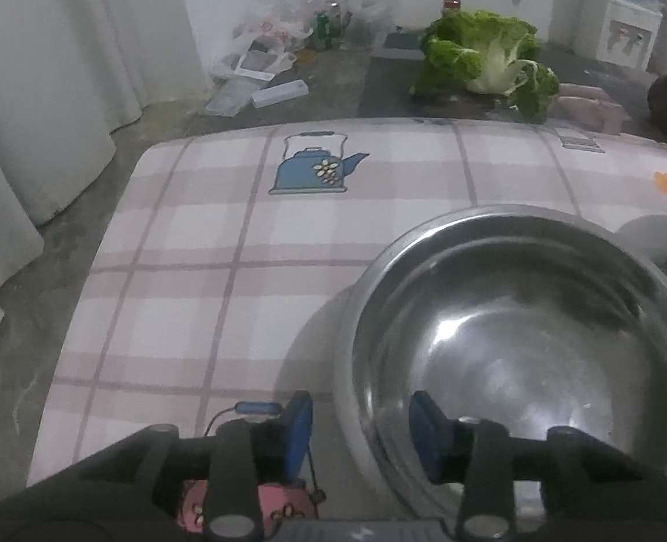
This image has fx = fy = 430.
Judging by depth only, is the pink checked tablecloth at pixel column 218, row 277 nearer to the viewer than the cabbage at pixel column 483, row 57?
yes

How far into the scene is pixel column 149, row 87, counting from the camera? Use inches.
53.7 inches

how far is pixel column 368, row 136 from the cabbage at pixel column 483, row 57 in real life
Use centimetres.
20.5 centimetres

